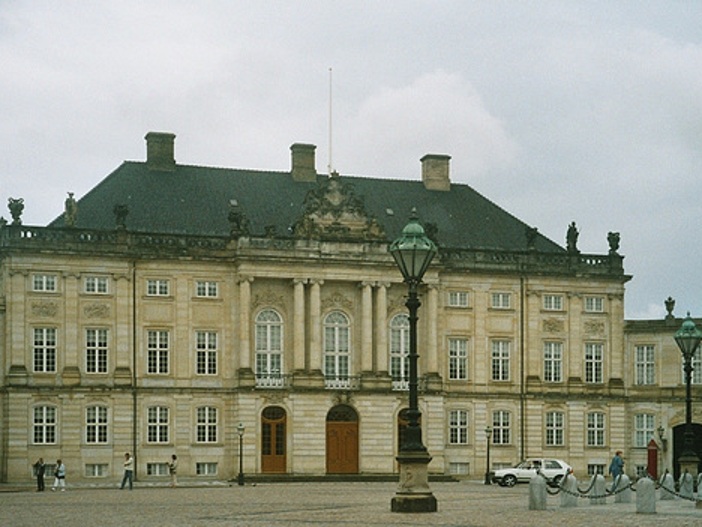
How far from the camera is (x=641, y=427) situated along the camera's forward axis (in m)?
78.5

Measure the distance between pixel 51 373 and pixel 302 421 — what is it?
40.8 feet

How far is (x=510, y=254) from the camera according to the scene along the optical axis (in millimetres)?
76753

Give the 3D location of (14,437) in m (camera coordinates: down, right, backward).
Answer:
(8.07, -15.62, -67.36)

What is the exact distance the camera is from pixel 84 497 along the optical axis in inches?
1913

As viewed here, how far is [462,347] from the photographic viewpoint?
2995 inches

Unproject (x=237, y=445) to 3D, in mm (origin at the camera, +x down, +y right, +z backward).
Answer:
(8890, -5547, -71042)

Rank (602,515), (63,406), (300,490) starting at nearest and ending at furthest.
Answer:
(602,515), (300,490), (63,406)

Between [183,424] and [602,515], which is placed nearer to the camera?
[602,515]

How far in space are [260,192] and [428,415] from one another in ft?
48.3

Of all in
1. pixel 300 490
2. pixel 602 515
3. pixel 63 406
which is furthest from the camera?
pixel 63 406

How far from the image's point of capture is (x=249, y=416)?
71.0 m

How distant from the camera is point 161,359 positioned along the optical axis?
7101 centimetres

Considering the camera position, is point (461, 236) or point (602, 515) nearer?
point (602, 515)

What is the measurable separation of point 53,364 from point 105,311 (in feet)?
11.5

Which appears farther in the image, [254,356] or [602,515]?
[254,356]

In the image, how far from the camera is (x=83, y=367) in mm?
69407

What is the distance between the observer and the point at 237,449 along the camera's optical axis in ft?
233

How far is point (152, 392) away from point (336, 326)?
9949mm

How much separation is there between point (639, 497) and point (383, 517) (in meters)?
7.20

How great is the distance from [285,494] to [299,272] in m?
23.9

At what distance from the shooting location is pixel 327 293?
241 ft

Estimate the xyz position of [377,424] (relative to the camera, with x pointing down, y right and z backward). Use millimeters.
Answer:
(8110, 1327, -73242)
